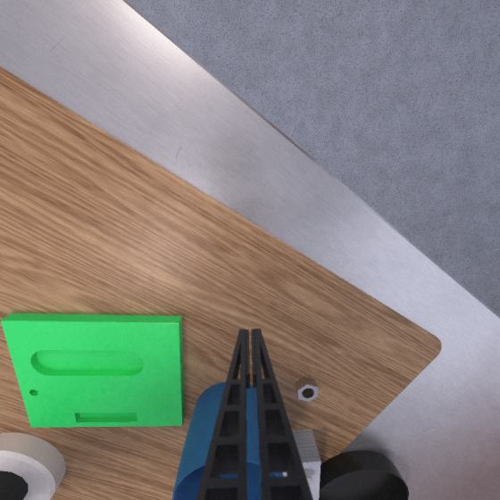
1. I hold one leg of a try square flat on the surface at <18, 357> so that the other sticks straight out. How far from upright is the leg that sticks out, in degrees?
About 0 degrees.
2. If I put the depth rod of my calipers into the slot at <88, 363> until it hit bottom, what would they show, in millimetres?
About 7mm.
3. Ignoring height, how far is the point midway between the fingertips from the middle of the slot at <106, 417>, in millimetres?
About 199mm.
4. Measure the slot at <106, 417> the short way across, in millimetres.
About 12mm.
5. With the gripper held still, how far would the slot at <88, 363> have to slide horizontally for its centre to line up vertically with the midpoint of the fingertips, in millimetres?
About 161mm.
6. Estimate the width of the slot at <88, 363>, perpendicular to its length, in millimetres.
About 27mm.
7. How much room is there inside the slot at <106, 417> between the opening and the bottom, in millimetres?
About 6mm.
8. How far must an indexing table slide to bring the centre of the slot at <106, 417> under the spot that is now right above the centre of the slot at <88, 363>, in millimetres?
About 63mm.
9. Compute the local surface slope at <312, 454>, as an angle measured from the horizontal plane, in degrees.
About 90 degrees.
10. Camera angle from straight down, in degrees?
About 19 degrees.
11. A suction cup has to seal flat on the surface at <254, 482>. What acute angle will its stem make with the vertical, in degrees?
About 86 degrees.
